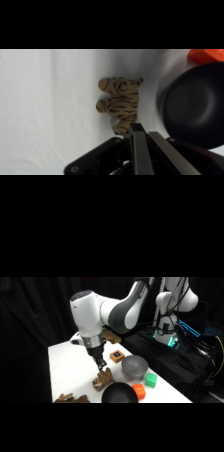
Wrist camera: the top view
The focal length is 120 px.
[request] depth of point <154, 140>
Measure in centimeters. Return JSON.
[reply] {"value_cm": 10.5}
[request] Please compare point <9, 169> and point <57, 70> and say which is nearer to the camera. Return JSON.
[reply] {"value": "point <57, 70>"}
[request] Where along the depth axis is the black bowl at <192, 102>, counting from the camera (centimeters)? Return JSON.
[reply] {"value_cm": 30.1}
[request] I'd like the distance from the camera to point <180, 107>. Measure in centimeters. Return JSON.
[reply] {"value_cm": 30.4}
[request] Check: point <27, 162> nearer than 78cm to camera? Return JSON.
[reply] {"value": true}
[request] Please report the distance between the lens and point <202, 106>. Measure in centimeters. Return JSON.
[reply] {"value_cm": 30.2}
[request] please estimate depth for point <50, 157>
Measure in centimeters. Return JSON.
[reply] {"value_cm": 33.4}
